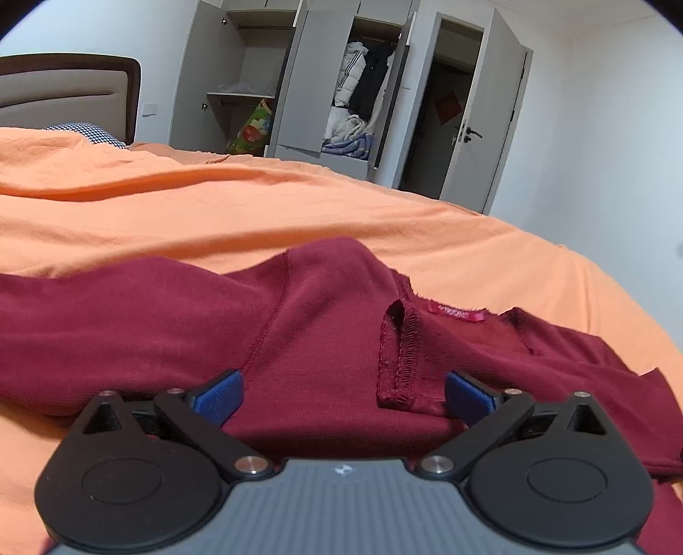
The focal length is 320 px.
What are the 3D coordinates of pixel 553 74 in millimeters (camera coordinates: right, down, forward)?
(1870, -1960, 1867)

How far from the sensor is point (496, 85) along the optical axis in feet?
5.98

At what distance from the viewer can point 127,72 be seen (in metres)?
1.21

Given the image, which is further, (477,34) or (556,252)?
(477,34)

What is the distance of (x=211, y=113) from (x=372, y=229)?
9.840 ft

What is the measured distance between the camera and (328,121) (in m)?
2.42

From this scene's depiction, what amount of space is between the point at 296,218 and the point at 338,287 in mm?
196

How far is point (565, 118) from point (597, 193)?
0.88 m

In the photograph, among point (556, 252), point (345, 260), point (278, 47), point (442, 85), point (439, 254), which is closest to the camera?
point (345, 260)

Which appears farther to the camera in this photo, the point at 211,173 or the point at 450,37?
the point at 450,37

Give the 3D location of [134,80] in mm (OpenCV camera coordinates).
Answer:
(-1253, -1292, 1284)

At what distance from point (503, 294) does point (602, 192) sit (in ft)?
6.71

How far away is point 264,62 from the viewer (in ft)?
8.52

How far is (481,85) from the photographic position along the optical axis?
170.7 cm

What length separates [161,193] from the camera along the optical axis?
1.291 feet

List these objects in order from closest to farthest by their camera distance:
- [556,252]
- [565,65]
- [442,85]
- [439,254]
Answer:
1. [439,254]
2. [556,252]
3. [565,65]
4. [442,85]

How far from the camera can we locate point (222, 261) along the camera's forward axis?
0.907 feet

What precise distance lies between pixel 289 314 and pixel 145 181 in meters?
0.38

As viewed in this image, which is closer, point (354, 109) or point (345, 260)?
point (345, 260)

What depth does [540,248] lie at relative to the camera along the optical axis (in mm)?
585

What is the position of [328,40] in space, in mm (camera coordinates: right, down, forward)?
(-122, -2102, 2027)

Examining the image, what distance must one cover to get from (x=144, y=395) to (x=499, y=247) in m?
0.56

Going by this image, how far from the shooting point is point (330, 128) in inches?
96.67
